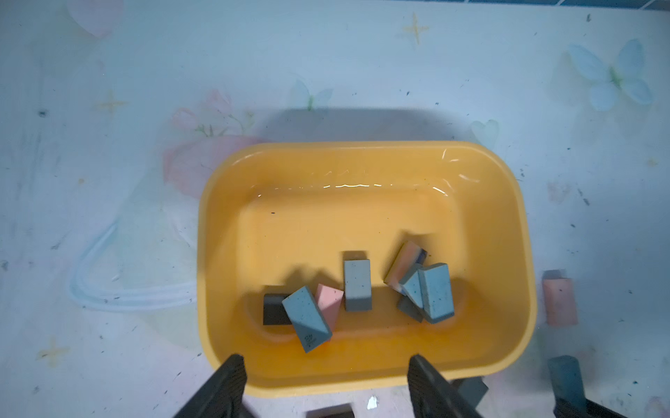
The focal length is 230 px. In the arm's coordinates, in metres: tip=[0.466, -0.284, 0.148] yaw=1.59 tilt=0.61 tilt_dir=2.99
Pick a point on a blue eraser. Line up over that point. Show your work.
Blue eraser: at (301, 308)
Spot straight below the gripper: (315, 301)
Gap right in the image ≈ -0.011 m
Gap up in the image ≈ -0.005 m
Image right, in the arm's axes = (cos(yaw), sin(yaw)) = (cos(1.59), sin(1.59)) = (-0.019, 1.000)
Image up, in the arm's axes = (-sin(yaw), cos(yaw)) = (-1.000, -0.019)
Move = gap right × image right + gap up × image up = -0.011 × (-0.019, 1.000) + (-0.005) × (-1.000, -0.019) = (0.005, -0.011) m
Goal = tip + move = (0.466, -0.284) + (0.005, -0.011) = (0.471, -0.295) m
Distance to move = √(0.005² + (-0.011)²) = 0.012 m
Lined up before the move (within 0.02 m)? 0.012 < 0.02, so yes
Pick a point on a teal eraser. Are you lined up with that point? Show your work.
Teal eraser: at (357, 267)
Spot straight below the gripper: (315, 301)
Gap right in the image ≈ 0.038 m
Gap up in the image ≈ 0.024 m
Image right, in the arm's axes = (cos(yaw), sin(yaw)) = (cos(1.59), sin(1.59)) = (-0.019, 1.000)
Image up, in the arm's axes = (-sin(yaw), cos(yaw)) = (-1.000, -0.019)
Move = gap right × image right + gap up × image up = 0.038 × (-0.019, 1.000) + 0.024 × (-1.000, -0.019) = (-0.025, 0.038) m
Goal = tip + move = (0.466, -0.284) + (-0.025, 0.038) = (0.441, -0.246) m
Distance to move = √((-0.025)² + 0.038²) = 0.045 m
Lined up (within 0.02 m)? 0.045 ≥ 0.02, so no
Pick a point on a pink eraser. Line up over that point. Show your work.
Pink eraser: at (559, 293)
Spot straight below the gripper: (315, 301)
Gap right in the image ≈ 0.249 m
Gap up in the image ≈ -0.002 m
Image right, in the arm's axes = (cos(yaw), sin(yaw)) = (cos(1.59), sin(1.59)) = (-0.019, 1.000)
Image up, in the arm's axes = (-sin(yaw), cos(yaw)) = (-1.000, -0.019)
Move = gap right × image right + gap up × image up = 0.249 × (-0.019, 1.000) + (-0.002) × (-1.000, -0.019) = (-0.003, 0.249) m
Goal = tip + move = (0.466, -0.284) + (-0.003, 0.249) = (0.463, -0.035) m
Distance to move = √((-0.003)² + 0.249²) = 0.249 m
Lined up before the move (within 0.02 m)? 0.249 ≥ 0.02, so no
